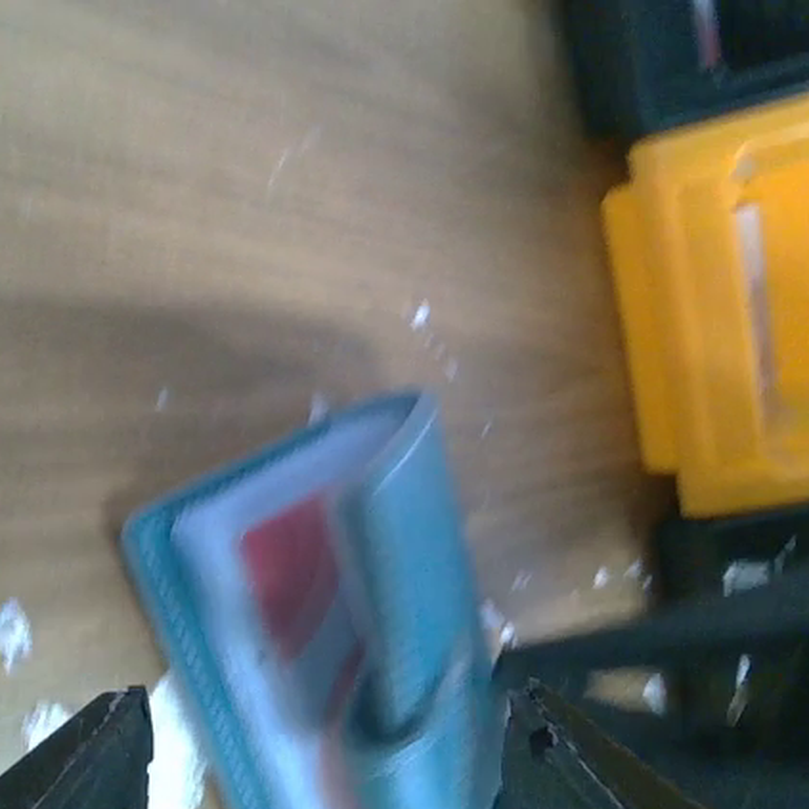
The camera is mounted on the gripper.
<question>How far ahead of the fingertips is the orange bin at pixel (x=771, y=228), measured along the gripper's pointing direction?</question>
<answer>~0.29m.</answer>
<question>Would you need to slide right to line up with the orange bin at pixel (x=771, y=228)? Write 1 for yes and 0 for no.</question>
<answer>1</answer>
